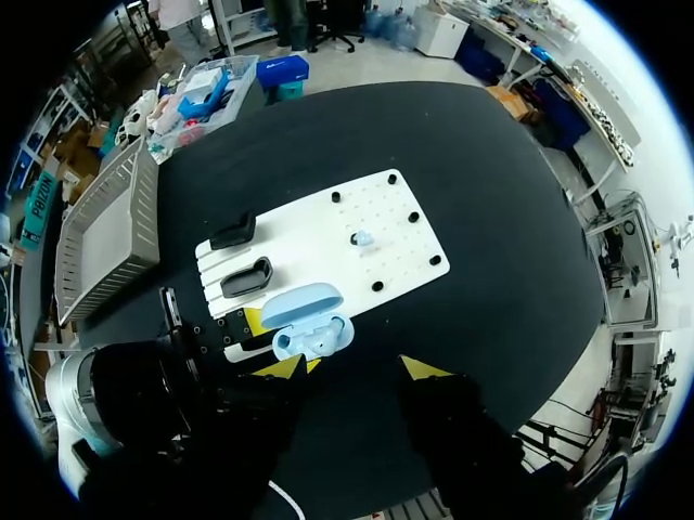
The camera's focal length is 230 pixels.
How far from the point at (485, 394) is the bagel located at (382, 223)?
Bagel not visible.

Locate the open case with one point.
(306, 323)

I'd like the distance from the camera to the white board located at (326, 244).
267 mm.

